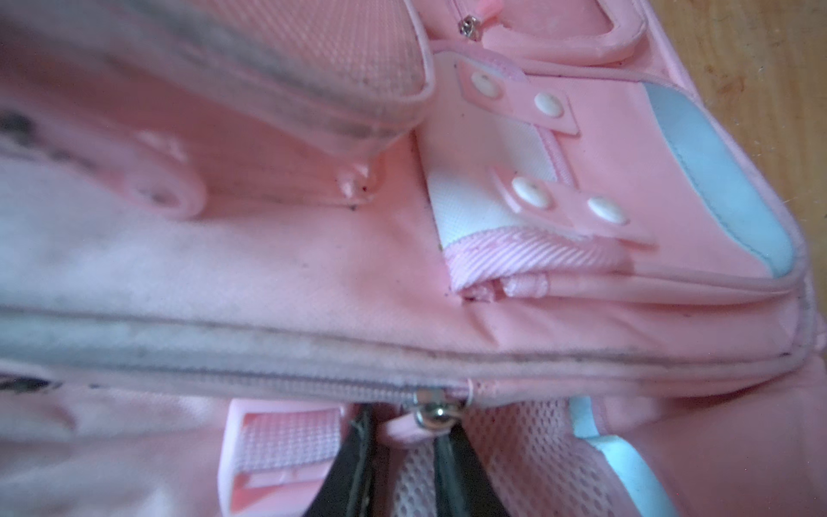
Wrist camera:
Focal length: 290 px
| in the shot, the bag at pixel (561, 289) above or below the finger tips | above |
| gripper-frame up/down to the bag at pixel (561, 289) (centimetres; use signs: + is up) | 4 |
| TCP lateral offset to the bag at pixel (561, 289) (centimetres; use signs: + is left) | -5 |
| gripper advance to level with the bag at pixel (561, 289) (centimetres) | 1 |
